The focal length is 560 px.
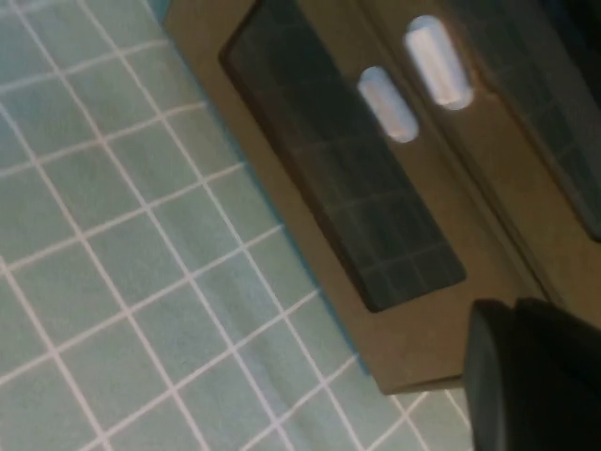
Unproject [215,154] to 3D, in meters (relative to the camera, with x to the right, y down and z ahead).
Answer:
(-0.050, -0.054, 0.367)

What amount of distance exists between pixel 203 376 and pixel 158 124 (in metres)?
0.157

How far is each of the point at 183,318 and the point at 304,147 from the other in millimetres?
121

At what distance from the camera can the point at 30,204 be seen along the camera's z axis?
0.989ft

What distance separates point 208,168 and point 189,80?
6.4cm

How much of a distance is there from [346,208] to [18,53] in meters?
0.208

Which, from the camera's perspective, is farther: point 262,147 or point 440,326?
point 262,147

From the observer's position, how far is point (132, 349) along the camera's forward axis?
0.300 meters

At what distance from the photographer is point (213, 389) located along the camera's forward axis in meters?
0.314

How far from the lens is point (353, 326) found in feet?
1.160

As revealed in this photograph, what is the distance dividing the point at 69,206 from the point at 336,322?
17.7 cm

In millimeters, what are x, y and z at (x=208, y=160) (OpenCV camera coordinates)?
(-53, -50, 363)

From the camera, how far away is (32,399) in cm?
27.0

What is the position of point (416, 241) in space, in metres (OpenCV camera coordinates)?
(0.064, 0.002, 0.292)

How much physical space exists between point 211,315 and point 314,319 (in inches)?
2.73

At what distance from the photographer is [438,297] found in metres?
0.292

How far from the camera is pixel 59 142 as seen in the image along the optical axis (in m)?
0.321

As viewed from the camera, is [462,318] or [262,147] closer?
[462,318]

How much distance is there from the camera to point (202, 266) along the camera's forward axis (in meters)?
0.336

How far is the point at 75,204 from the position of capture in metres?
0.313

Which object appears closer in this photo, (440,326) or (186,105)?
(440,326)
